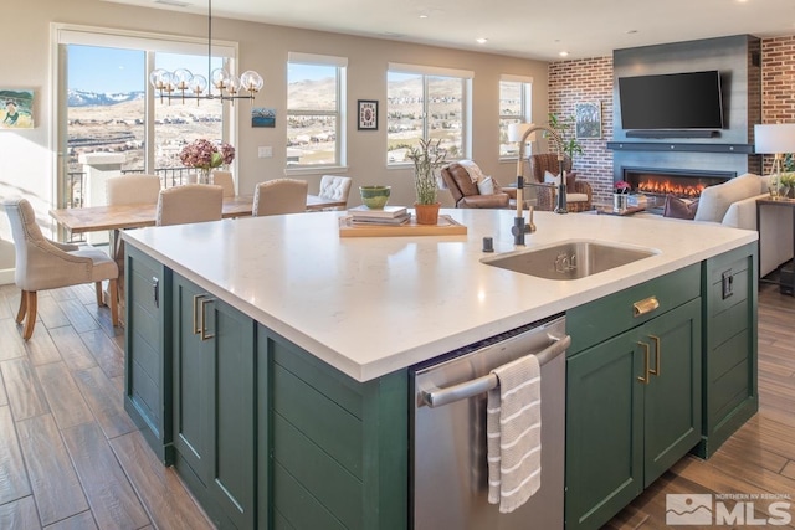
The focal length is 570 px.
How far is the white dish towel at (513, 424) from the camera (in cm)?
131.4
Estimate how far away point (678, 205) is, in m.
5.379
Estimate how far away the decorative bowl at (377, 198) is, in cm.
277.2
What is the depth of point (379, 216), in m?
2.588
